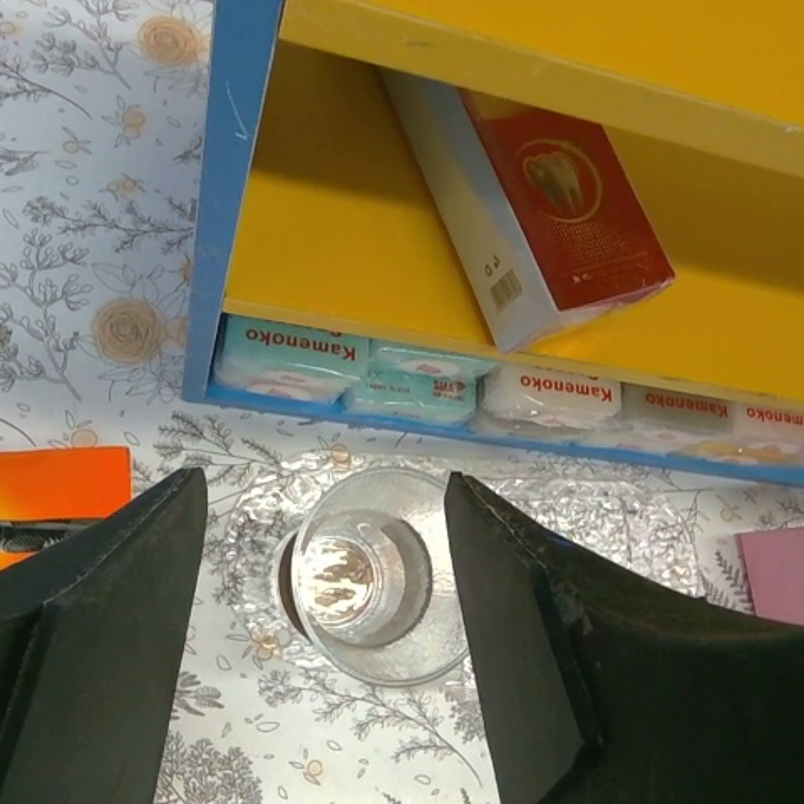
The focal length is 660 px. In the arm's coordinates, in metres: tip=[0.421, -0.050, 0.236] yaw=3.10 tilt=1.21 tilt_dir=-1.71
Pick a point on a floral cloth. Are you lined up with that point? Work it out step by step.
Floral cloth: at (4, 146)
Where the gripper would land if it went straight down: (224, 565)
Gap right in the picture ~ -0.143 m
Gap up in the picture ~ 0.231 m
Picture right, in the arm's axes = (cos(yaw), sin(yaw)) = (cos(3.10), sin(3.10)) = (-0.999, 0.042)
Picture up, in the arm's axes = (-sin(yaw), cos(yaw)) = (-0.042, -0.999)
Move = gap right * picture right + gap up * picture up = -0.143 * (-0.999, 0.042) + 0.231 * (-0.042, -0.999) = (0.133, -0.237) m
Target = tip + move = (0.421, -0.050) + (0.133, -0.237) = (0.554, -0.287) m
Distance to move = sqrt(0.133**2 + (-0.237)**2) = 0.272 m
Lined up (within 0.02 m)? 0.272 >= 0.02, so no
